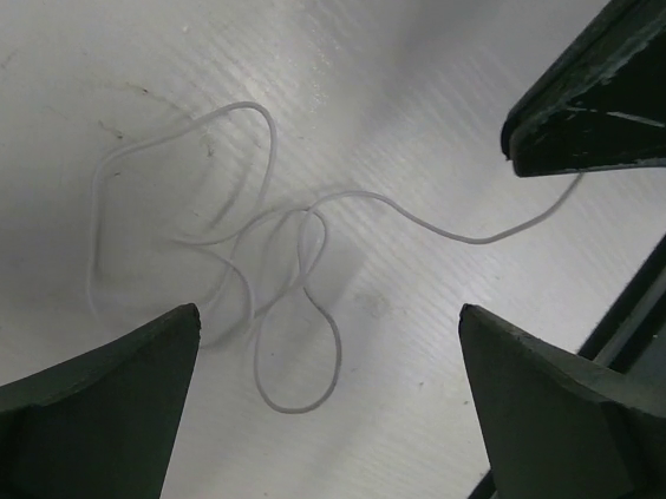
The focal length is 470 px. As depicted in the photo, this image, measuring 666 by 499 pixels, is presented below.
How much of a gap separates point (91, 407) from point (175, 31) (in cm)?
12.3

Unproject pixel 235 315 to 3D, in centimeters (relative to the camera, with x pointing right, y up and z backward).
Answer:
(-3.8, -2.6, -18.0)

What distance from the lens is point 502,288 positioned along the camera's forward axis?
0.219 meters

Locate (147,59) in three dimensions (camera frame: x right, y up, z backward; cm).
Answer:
(-6.1, 6.2, -15.3)

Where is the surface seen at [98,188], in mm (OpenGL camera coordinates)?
(-79, 21, -156)

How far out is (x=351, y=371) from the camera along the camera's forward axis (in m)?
0.202

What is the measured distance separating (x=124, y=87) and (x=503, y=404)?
5.83 inches

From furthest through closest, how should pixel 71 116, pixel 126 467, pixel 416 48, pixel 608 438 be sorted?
pixel 416 48, pixel 71 116, pixel 126 467, pixel 608 438

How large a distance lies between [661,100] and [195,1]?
0.450 feet

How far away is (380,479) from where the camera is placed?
220 millimetres

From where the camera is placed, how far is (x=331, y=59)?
0.562ft

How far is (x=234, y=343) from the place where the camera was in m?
0.182

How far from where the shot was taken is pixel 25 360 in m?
0.159

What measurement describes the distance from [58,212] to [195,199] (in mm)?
44

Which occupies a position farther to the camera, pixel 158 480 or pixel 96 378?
pixel 158 480

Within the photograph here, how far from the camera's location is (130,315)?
16.7 cm

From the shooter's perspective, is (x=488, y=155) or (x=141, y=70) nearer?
(x=141, y=70)

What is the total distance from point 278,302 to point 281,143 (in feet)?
0.202

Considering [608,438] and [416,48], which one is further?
[416,48]

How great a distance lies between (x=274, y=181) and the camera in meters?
0.174

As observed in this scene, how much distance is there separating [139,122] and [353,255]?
0.093 m

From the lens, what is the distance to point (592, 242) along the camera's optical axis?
0.757 feet

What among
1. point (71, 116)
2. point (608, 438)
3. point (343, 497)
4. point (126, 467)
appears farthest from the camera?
point (343, 497)
